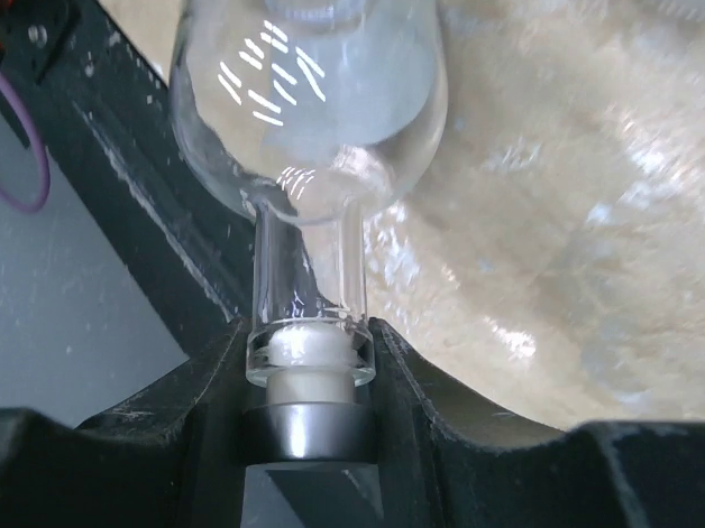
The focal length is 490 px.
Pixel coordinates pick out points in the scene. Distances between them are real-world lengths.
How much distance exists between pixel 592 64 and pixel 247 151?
0.518 ft

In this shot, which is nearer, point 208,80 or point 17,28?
point 208,80

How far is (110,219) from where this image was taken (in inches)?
13.34

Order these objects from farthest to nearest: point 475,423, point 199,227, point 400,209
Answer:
point 199,227 → point 400,209 → point 475,423

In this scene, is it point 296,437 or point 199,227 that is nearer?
point 296,437

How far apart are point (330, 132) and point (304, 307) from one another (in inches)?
2.29

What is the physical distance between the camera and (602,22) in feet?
0.699

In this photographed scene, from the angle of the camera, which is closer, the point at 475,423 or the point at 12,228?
the point at 475,423

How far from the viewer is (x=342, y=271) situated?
139 mm

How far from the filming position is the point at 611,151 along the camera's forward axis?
0.217m

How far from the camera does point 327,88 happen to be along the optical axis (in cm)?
15.1

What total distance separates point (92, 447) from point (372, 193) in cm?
13.6

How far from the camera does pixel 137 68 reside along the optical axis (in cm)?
32.1

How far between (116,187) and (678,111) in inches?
12.77

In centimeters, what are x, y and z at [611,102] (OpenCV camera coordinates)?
(10.9, -6.9, 21.5)

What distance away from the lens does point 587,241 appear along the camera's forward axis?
224mm

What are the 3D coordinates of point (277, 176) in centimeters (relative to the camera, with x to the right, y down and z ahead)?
(-2.4, -2.8, 15.3)

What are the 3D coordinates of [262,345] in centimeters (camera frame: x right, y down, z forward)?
(-2.3, 2.1, 12.3)

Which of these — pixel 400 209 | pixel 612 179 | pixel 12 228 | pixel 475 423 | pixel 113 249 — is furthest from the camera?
pixel 12 228

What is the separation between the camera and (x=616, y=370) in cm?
22.5

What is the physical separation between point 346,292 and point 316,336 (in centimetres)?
1.9

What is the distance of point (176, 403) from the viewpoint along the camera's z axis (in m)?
0.078

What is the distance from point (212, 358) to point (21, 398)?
412 mm
